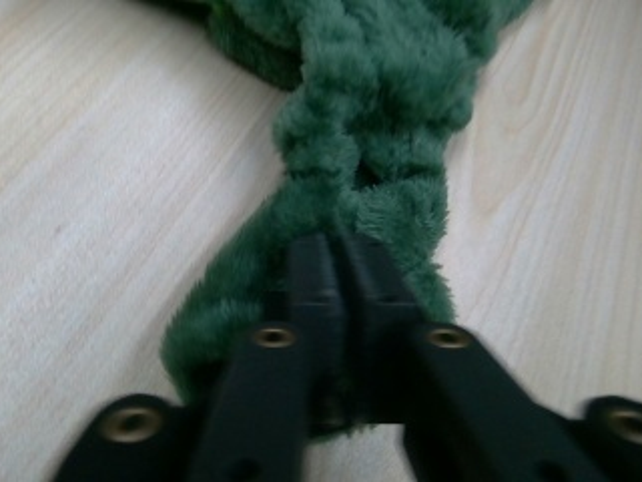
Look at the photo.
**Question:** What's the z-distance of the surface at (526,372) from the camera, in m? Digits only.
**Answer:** 0.127

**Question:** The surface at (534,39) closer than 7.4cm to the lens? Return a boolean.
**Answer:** False

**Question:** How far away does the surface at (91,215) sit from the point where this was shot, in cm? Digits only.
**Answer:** 10.9

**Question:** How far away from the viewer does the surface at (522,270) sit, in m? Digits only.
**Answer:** 0.139

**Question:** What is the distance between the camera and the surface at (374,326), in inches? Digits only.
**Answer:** 2.9

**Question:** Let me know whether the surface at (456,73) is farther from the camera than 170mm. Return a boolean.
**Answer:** False

